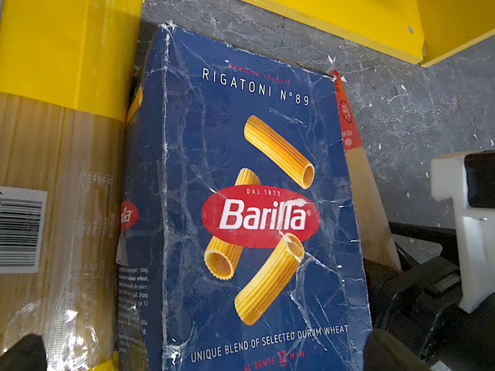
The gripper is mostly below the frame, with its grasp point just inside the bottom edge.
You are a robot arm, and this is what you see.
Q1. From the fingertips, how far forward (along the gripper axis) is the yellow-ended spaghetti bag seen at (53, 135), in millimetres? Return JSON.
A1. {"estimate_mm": 107}

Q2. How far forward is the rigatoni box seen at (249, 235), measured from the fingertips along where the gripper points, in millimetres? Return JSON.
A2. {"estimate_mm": 91}

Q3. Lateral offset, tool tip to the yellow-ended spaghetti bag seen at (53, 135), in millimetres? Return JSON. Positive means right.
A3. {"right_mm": -82}

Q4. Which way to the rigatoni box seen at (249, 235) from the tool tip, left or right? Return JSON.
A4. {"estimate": "right"}

